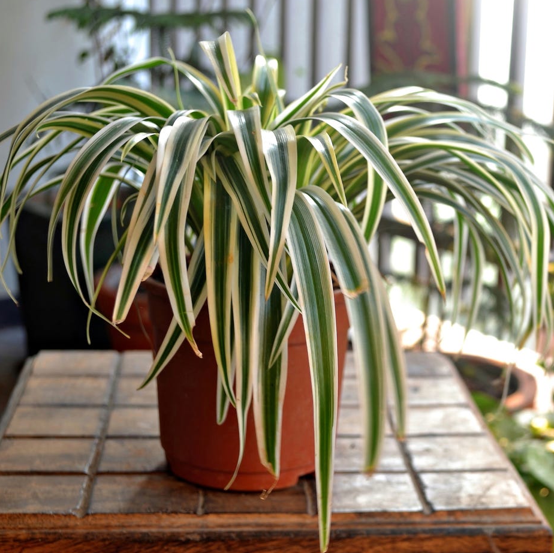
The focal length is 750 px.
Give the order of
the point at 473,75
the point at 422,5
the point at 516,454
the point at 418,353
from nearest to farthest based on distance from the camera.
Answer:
the point at 418,353 → the point at 516,454 → the point at 473,75 → the point at 422,5

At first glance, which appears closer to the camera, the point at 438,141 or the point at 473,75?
the point at 438,141

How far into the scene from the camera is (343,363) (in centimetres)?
84

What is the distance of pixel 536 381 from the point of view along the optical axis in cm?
194

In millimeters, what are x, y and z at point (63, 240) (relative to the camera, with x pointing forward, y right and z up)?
(638, -183, 31)

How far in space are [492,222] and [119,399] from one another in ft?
1.72

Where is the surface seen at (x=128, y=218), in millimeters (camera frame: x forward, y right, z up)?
(2155, -428, 169)

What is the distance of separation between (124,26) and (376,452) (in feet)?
9.18

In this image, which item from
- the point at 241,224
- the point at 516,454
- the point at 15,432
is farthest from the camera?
the point at 516,454

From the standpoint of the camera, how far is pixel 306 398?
30.6 inches

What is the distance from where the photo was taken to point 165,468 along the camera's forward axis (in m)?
0.83

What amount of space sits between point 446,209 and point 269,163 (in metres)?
1.59

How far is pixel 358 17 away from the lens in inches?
116

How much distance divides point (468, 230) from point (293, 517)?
399mm

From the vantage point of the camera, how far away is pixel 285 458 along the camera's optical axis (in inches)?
30.9

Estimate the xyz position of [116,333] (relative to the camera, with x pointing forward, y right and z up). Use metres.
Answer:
(2.01, -0.43, -0.15)

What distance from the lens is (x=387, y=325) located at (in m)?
0.51

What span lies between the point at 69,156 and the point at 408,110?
2452 mm

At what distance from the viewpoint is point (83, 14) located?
6.76 feet

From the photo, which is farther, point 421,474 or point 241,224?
point 421,474

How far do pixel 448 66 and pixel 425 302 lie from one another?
2.50 ft

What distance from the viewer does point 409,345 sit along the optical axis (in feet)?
7.19

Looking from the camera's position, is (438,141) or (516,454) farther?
(516,454)
